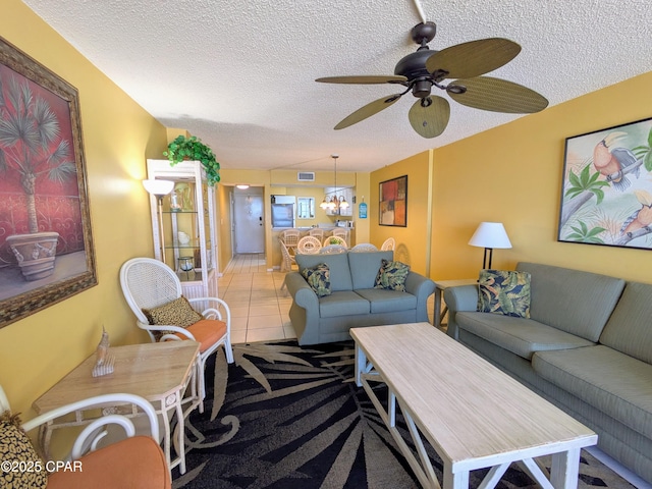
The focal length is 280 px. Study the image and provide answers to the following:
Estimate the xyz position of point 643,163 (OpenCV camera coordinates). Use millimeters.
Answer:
(2236, -571, 1945)

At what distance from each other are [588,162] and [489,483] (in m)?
2.48

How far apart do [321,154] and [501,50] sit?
3734mm

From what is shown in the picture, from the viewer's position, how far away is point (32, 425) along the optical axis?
999 mm

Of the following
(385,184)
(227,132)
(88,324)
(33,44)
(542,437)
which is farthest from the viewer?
(385,184)

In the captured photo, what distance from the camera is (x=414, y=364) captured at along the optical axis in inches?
64.7

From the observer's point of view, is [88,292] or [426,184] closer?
[88,292]

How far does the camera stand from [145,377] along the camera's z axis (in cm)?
133

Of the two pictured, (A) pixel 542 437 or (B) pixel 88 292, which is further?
(B) pixel 88 292

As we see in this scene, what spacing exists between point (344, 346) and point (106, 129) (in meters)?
2.68

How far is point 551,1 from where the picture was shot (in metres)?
1.27

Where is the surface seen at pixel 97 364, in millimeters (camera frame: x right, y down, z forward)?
(-1129, 591, 1363)

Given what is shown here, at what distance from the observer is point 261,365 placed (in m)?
2.47

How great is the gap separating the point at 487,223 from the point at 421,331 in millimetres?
1443

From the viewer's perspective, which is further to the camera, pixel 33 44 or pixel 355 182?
pixel 355 182

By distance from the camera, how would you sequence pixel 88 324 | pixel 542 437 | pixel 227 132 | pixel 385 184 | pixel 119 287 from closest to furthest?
pixel 542 437, pixel 88 324, pixel 119 287, pixel 227 132, pixel 385 184

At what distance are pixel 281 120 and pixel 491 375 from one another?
2.78 m

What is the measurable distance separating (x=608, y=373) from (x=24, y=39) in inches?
135

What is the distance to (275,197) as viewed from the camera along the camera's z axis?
7.60 meters

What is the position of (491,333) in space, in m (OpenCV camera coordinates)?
(1.27, 0.69, 2.12)

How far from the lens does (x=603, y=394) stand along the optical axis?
1.42 metres

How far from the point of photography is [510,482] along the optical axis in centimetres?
139

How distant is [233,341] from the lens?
2.91m
